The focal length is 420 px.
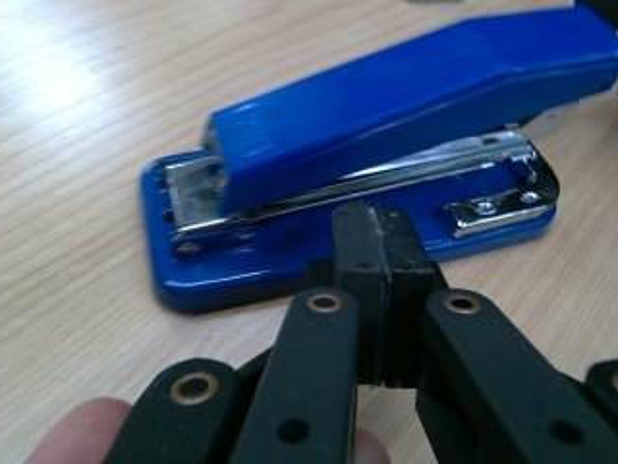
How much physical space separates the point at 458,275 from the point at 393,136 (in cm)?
5.7

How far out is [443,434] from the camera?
0.064 m

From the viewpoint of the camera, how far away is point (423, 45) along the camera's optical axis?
107 mm

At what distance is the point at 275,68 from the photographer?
6.97 inches

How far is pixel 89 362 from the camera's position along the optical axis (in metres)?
0.103

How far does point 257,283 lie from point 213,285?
0.012 meters

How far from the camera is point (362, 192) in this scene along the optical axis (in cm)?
11.7

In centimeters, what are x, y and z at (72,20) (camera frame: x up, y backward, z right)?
(9.0, -18.0, -10.1)

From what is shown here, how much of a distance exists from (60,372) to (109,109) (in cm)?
9.5

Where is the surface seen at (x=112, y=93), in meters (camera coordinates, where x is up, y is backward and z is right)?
(0.052, -0.157, -0.073)

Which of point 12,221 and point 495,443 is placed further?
point 12,221

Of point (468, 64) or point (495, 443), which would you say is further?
point (468, 64)

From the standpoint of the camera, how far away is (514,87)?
0.099m

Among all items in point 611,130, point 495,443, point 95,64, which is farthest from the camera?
point 611,130

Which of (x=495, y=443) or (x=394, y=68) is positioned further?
(x=394, y=68)

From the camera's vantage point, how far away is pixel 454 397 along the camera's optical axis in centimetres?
6.3

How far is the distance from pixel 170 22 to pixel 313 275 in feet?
0.507

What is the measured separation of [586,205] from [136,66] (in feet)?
0.610

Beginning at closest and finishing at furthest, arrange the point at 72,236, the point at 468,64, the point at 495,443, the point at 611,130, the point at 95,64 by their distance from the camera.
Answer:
the point at 495,443, the point at 468,64, the point at 72,236, the point at 95,64, the point at 611,130

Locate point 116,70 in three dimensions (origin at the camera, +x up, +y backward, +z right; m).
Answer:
(0.063, -0.165, -0.075)

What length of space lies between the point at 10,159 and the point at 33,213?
2.4 centimetres

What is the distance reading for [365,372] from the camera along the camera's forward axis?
3.04 inches

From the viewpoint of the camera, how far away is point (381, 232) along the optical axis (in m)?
0.089
